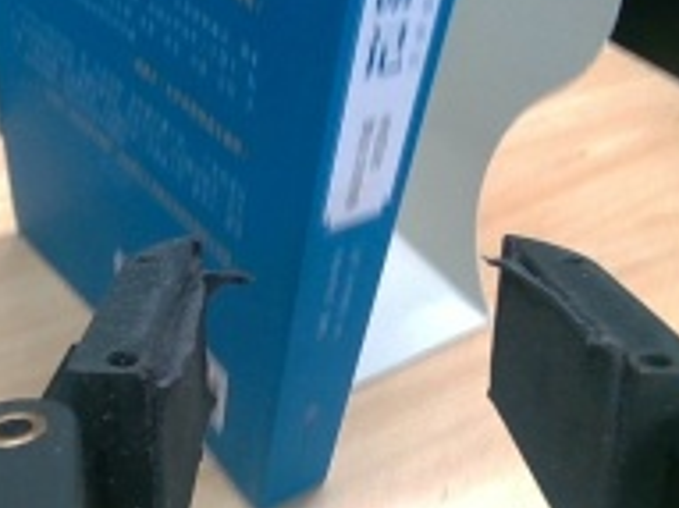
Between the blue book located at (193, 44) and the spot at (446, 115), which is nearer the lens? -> The blue book located at (193, 44)
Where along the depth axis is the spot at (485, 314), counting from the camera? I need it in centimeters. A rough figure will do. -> Approximately 33 cm
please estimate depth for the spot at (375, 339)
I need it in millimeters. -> Approximately 313 mm
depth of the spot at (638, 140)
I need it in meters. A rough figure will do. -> Approximately 0.47 m
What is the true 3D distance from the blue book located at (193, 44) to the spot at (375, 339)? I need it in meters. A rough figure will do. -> Approximately 0.17 m
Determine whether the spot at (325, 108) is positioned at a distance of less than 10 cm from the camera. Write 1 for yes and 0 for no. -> 0
